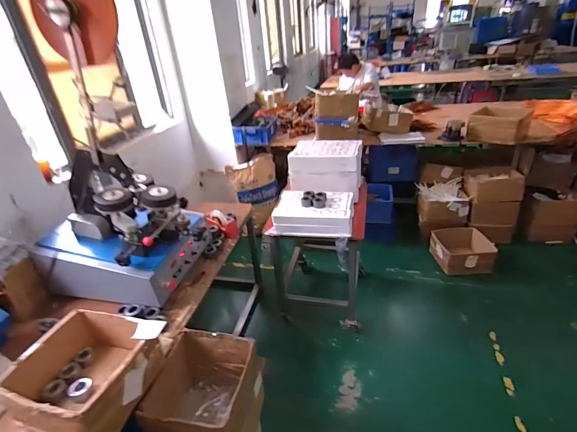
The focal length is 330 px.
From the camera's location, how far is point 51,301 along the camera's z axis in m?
1.355

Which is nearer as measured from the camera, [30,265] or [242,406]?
[242,406]

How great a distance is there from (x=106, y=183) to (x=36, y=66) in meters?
0.643

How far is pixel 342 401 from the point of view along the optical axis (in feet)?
5.123

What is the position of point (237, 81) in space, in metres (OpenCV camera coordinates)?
(-0.404, -1.066, 2.592)

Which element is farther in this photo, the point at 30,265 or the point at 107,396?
the point at 30,265

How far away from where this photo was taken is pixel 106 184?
5.524 feet

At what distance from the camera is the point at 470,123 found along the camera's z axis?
2.448 metres

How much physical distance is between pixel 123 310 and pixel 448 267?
1903 millimetres

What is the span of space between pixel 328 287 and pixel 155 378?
1.618 meters

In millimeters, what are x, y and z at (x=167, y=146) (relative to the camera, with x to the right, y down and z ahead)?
(-968, -558, 2599)

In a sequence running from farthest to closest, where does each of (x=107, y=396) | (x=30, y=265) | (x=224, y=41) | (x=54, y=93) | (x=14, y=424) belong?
(x=224, y=41), (x=54, y=93), (x=30, y=265), (x=14, y=424), (x=107, y=396)

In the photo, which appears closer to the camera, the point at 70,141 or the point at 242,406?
the point at 242,406

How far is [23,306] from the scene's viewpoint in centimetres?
129.0

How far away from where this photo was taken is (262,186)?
2.677 meters

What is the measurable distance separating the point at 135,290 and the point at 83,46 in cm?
97.5

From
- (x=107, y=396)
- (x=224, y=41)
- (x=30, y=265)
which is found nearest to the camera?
(x=107, y=396)

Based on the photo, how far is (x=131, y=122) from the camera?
2.186 m

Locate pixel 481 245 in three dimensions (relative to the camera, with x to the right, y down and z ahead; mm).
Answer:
(1282, 199, 2245)

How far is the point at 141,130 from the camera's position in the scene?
7.673ft

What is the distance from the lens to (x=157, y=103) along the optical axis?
95.79 inches

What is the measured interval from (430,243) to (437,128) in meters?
0.890
